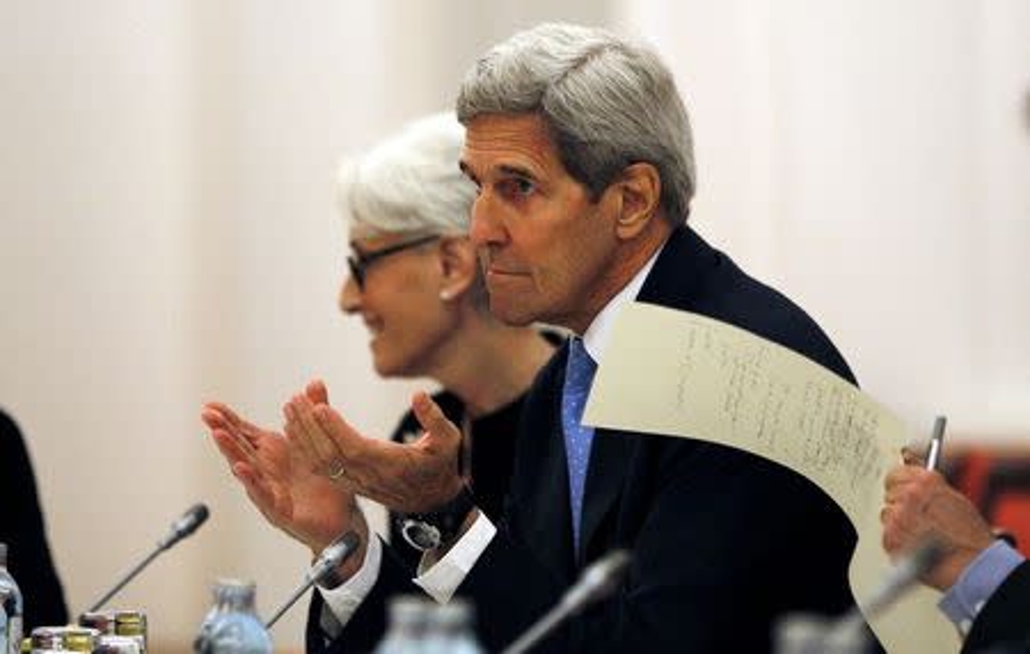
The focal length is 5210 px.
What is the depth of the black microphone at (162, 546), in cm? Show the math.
Edge pixels: (94, 613), (204, 503)
Actual size parallel to the image plane ≈ 19.5 cm
Apparent size = √((204 - 94)² + (613 - 503)²) = 156 px
Distance = focal length × actual size / apparent size = 5210 × 19.5 / 156 = 651.2 cm
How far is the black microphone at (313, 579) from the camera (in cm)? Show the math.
Edge pixels: (356, 533), (265, 624)
Actual size parallel to the image plane ≈ 13.9 cm
Apparent size = √((356 - 265)² + (624 - 533)²) = 129 px
Distance = focal length × actual size / apparent size = 5210 × 13.9 / 129 = 561.4 cm
